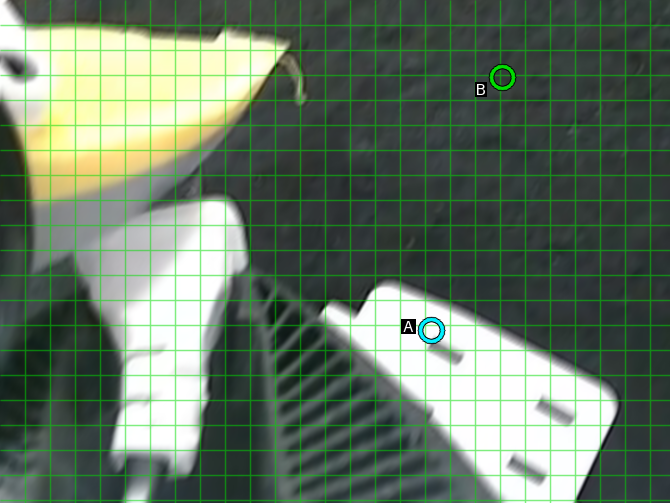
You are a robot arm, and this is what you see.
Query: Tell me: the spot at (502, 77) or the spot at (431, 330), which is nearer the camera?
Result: The spot at (431, 330).
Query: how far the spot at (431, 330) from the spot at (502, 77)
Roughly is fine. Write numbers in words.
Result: Seven centimetres.
